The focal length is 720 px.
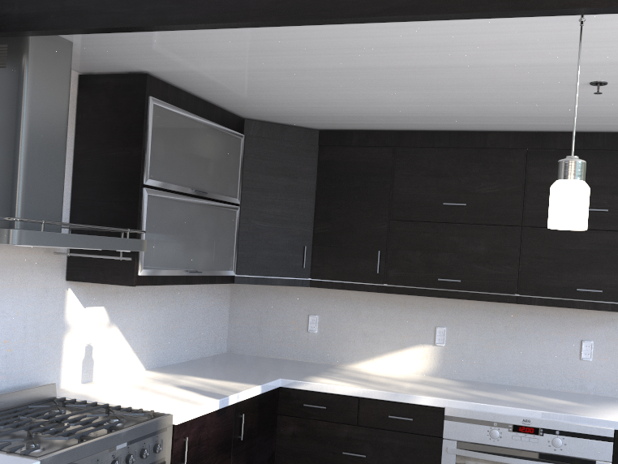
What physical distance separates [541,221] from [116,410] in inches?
89.6

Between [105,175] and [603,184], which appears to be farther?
[603,184]

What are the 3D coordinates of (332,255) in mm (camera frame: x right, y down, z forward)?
(133, 133, 4109)

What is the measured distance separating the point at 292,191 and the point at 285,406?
1198 millimetres

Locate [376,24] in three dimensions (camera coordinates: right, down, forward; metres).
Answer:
(0.21, -0.65, 2.28)

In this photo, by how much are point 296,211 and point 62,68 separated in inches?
66.5

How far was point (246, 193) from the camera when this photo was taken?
400 cm

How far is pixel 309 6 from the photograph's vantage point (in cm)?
204

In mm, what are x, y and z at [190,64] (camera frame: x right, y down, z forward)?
(-476, -672, 2966)

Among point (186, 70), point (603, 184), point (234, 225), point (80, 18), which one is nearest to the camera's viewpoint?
point (80, 18)

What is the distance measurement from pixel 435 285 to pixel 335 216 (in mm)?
700

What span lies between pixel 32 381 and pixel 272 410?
1219 millimetres

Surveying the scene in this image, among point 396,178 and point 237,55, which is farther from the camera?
point 396,178

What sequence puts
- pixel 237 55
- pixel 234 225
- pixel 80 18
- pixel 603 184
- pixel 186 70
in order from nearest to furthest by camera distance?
pixel 80 18 < pixel 237 55 < pixel 186 70 < pixel 603 184 < pixel 234 225

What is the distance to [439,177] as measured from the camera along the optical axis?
391 cm

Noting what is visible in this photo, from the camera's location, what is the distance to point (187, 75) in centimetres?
315

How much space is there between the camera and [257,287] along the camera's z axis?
15.2 feet

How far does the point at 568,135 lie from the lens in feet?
12.1

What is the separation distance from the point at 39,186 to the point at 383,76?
137 cm

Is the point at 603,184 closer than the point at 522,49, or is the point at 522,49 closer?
the point at 522,49

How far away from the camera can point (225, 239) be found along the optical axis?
384cm

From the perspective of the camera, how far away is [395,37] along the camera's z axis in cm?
240

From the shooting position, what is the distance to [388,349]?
4.29m
